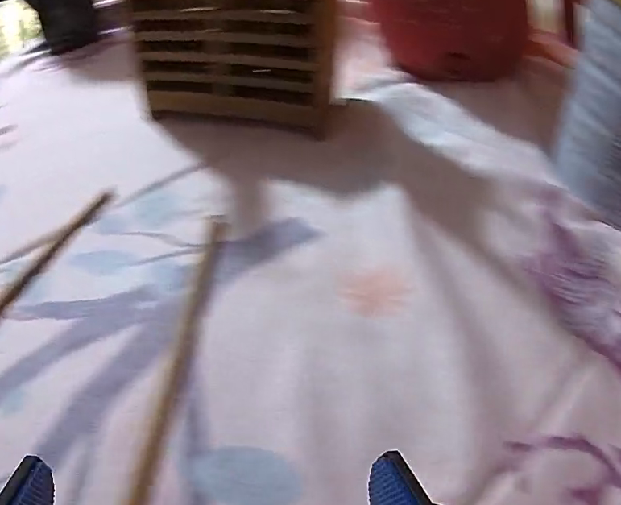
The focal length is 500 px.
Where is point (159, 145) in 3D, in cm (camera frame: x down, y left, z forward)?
(-7.9, 10.4, 33.8)

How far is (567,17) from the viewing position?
38.4 cm

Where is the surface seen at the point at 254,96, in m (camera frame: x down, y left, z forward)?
(-0.111, 0.035, 0.338)

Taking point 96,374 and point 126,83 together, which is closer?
point 96,374

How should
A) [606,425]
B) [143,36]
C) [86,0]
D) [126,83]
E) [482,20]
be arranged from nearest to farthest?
1. [606,425]
2. [143,36]
3. [482,20]
4. [126,83]
5. [86,0]

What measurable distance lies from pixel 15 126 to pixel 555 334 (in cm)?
43.2

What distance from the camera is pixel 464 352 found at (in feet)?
0.72

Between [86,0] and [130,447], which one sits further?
[86,0]

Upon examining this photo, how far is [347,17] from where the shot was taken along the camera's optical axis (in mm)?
515

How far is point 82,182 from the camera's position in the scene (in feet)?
1.00

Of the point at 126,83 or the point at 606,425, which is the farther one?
the point at 126,83

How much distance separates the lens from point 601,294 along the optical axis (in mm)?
256

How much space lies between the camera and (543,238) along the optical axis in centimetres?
28.5

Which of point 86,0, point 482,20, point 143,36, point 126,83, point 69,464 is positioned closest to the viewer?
point 69,464

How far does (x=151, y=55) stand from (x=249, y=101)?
0.08 m

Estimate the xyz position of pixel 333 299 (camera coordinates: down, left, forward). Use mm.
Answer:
(22, -11, 241)

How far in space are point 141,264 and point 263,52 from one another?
0.542 feet

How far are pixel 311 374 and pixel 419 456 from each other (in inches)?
2.29

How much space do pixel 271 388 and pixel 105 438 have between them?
0.241 ft

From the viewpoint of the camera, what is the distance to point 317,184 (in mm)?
307

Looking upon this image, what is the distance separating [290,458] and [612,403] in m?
0.16

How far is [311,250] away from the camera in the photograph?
26.5 cm

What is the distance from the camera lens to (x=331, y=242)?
270mm
